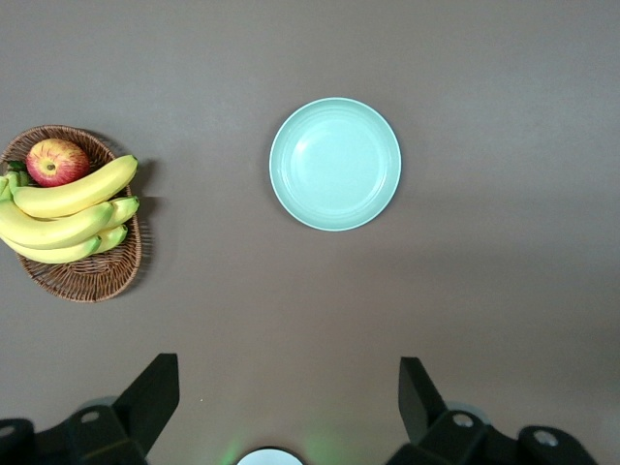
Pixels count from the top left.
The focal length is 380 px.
Q: If a grasp were aimed at the exact centre of this view, on which side of the gripper would the basket near <95, 278> be, left or right?
A: Left.
Q: Say the basket near <95, 278> is blown rightward. Does it drift toward the edge or the middle of the image?
A: The middle.
